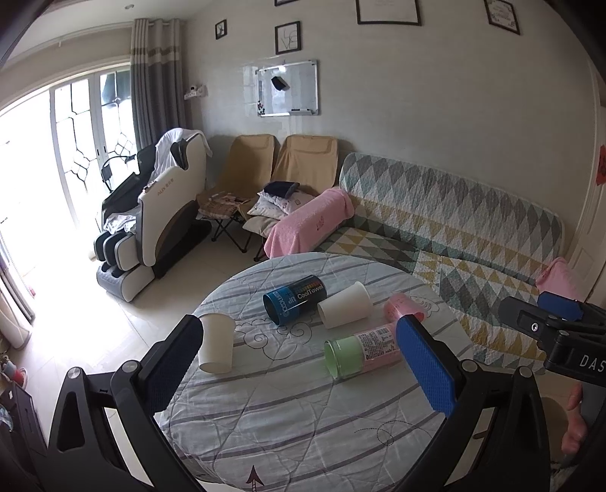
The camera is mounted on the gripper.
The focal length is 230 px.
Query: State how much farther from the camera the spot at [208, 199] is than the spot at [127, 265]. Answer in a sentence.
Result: The distance from the camera to the spot at [208, 199] exceeds that to the spot at [127, 265] by 0.55 metres.
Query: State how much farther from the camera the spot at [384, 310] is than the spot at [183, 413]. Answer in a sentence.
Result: The distance from the camera to the spot at [384, 310] exceeds that to the spot at [183, 413] by 0.16 metres.
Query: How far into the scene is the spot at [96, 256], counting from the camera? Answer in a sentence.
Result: The spot at [96, 256] sits 1.37 metres from the camera.
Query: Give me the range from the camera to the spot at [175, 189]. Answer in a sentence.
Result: The z-distance from the camera to the spot at [175, 189] is 1.57 metres.
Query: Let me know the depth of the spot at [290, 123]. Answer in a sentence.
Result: The spot at [290, 123] appears at a camera distance of 1.65 metres.
